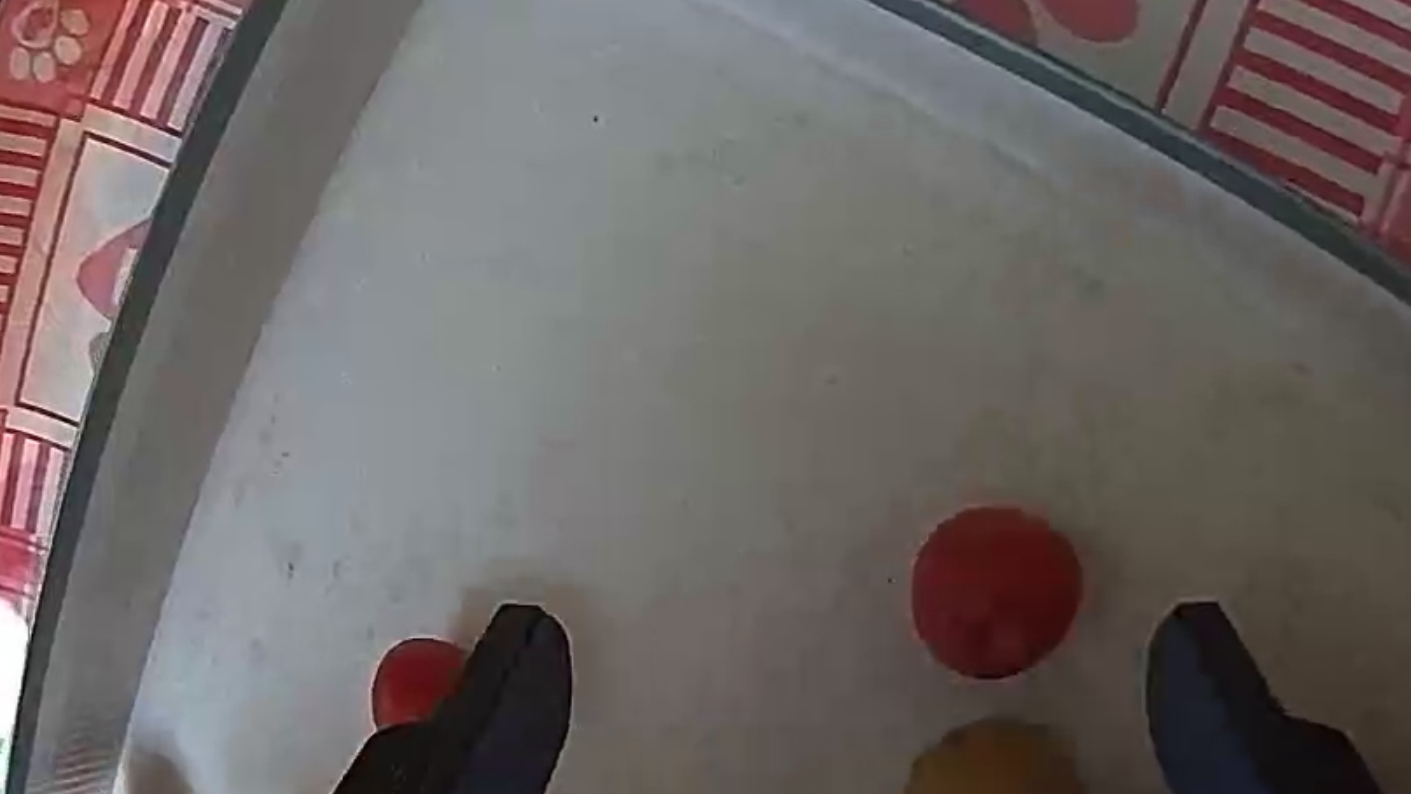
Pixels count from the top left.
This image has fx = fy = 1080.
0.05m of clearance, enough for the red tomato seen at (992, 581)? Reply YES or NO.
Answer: YES
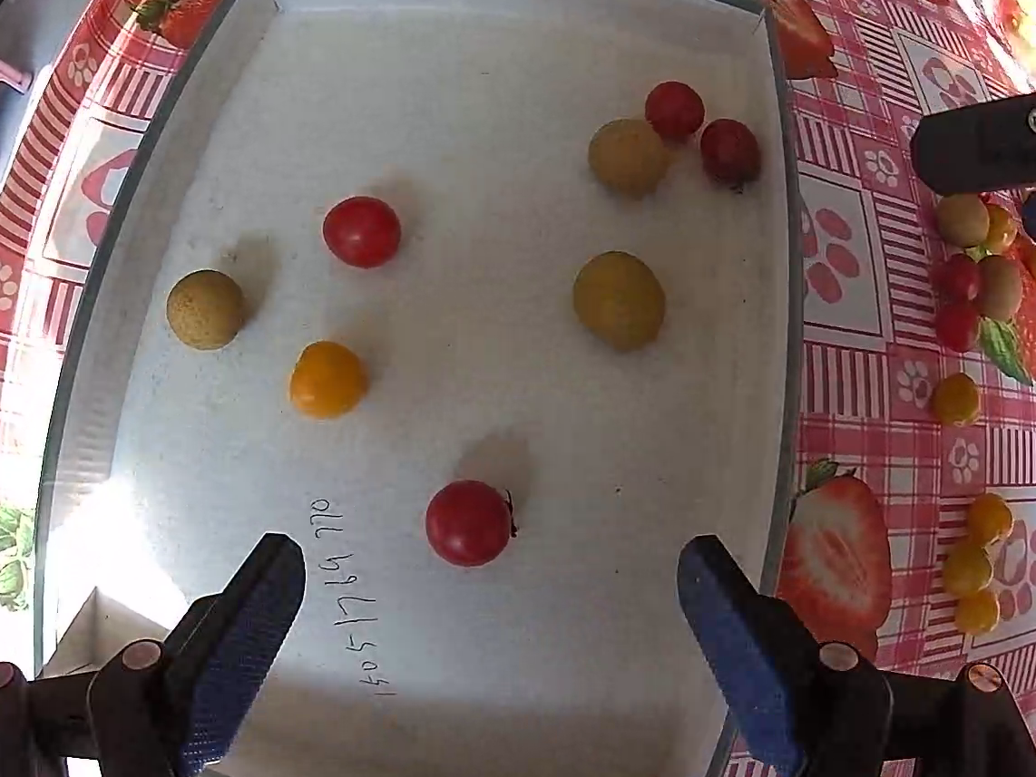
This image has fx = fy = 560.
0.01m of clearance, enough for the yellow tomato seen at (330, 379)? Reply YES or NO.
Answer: NO
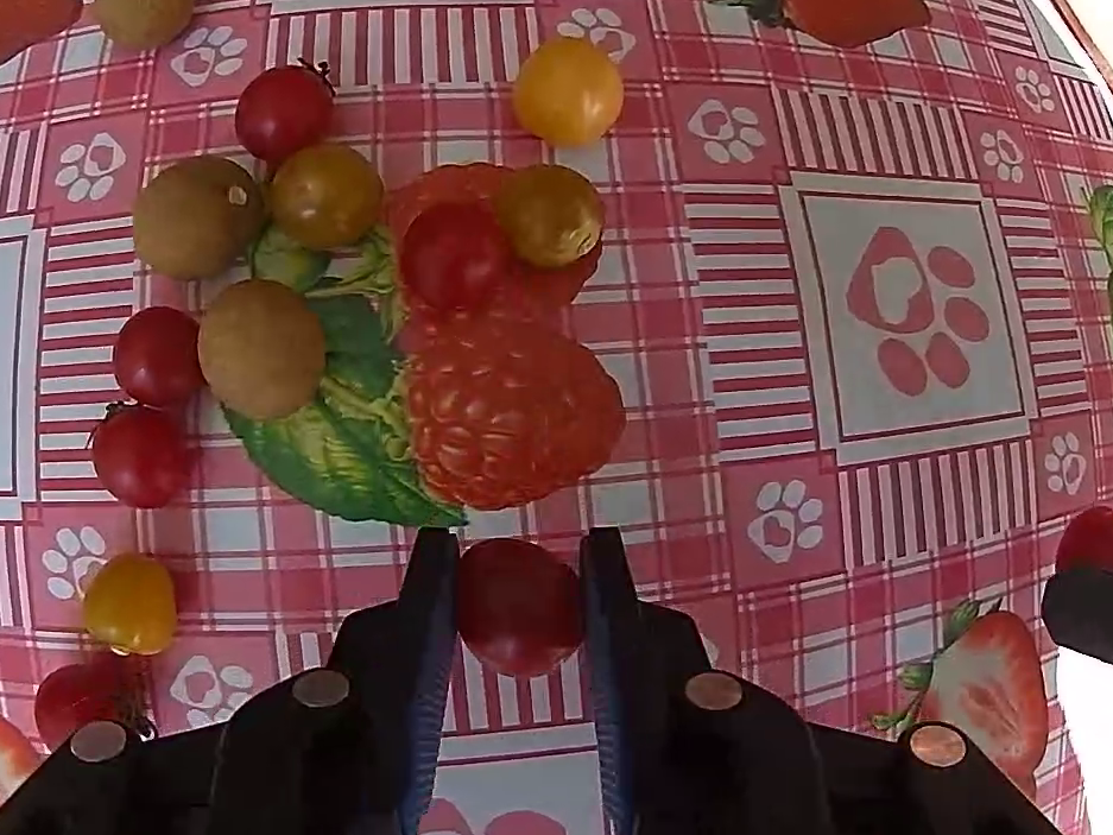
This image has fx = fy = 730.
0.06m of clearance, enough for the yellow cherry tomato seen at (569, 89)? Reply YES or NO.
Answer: YES
